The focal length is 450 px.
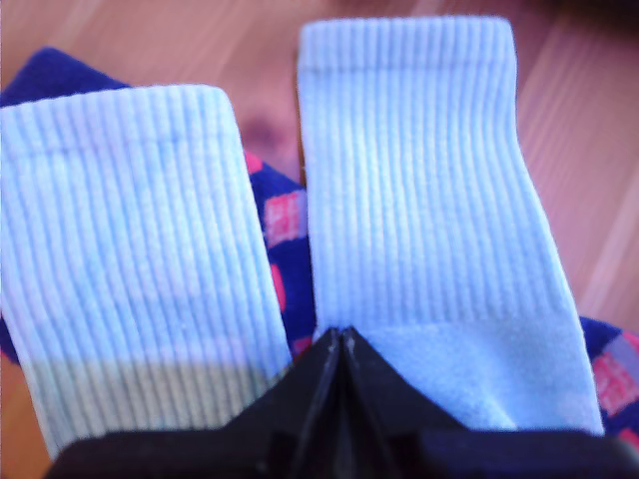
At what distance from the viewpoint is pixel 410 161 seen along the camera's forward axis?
14.0cm

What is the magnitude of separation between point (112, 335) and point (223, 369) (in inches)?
1.24

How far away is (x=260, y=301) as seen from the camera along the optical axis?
128 millimetres

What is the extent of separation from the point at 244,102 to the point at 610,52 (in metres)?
0.127

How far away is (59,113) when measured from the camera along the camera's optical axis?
0.413 ft

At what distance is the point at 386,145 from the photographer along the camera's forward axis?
5.53 inches

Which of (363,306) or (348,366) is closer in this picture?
(348,366)

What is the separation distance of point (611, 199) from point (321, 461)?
0.402 ft

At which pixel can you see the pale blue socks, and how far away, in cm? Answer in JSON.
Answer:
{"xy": [419, 231], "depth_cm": 13.5}

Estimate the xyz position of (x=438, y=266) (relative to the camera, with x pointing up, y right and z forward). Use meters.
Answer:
(-0.006, 0.033, 0.133)

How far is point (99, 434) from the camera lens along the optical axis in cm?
12.2

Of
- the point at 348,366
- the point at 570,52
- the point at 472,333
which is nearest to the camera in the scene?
the point at 348,366

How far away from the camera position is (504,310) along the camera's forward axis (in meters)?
0.131

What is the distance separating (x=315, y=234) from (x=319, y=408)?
2.22 inches

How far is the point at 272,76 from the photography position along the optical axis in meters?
0.147

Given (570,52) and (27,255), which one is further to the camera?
(570,52)

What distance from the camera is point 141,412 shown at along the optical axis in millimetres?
124

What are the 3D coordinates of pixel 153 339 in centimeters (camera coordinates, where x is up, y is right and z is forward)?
(-2.6, -4.8, 12.5)
